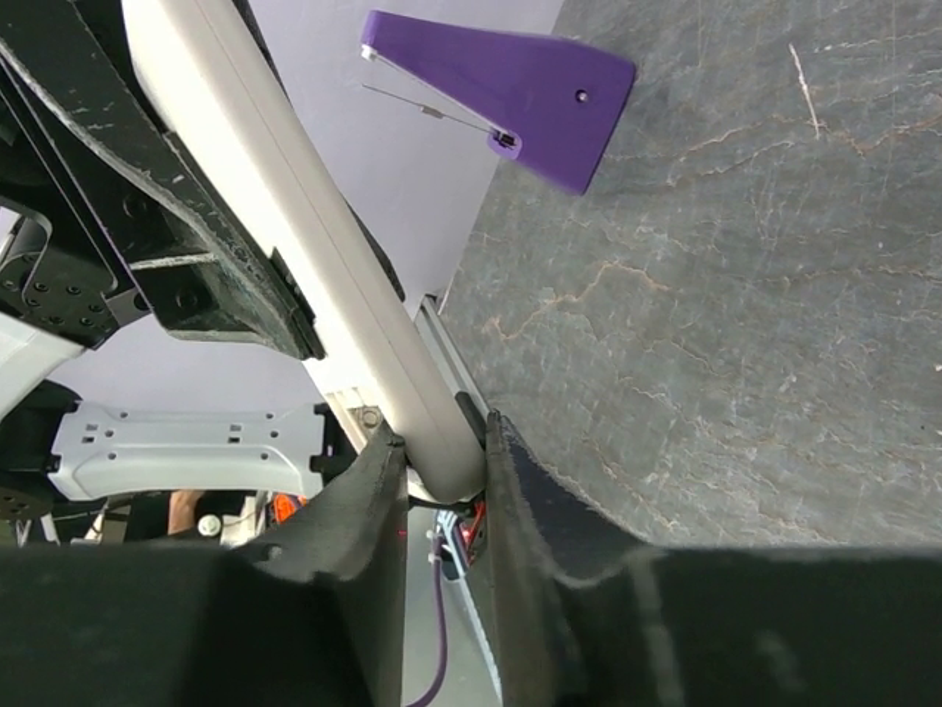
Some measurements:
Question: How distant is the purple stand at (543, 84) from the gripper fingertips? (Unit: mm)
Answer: 403

